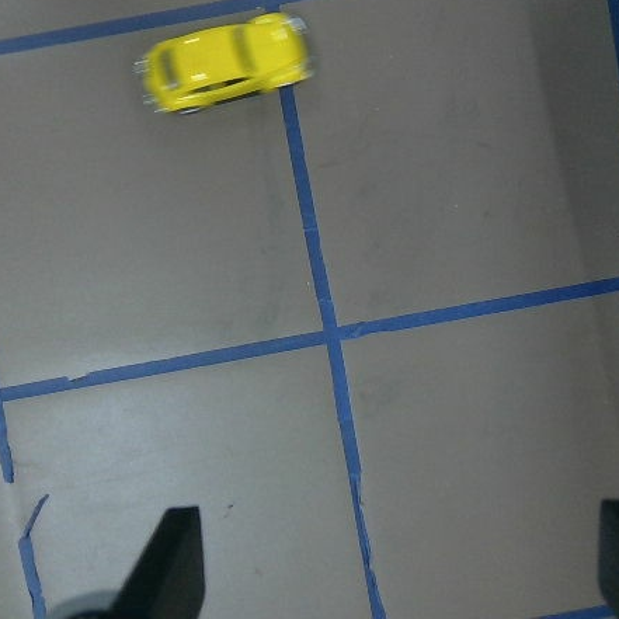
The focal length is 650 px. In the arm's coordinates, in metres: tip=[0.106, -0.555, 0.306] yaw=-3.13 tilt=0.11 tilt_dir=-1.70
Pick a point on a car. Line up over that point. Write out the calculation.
Car: pixel (215, 65)
Going straight down, the gripper lands at: (360, 363)
Gap right in the image ≈ -0.091 m
Gap up in the image ≈ 0.203 m
Image right, in the arm's axes = (cos(yaw), sin(yaw)) = (cos(-3.13), sin(-3.13)) = (-1.000, -0.012)
Image up, in the arm's axes = (-sin(yaw), cos(yaw)) = (0.012, -1.000)
Move = gap right × image right + gap up × image up = -0.091 × (-1.000, -0.012) + 0.203 × (0.012, -1.000) = (0.093, -0.202) m
Target = tip + move = (0.106, -0.555) + (0.093, -0.202) = (0.199, -0.757) m
Distance to move = √(0.093² + (-0.202)²) = 0.222 m
Lined up before the move (within 0.02 m)? 0.222 ≥ 0.02, so no
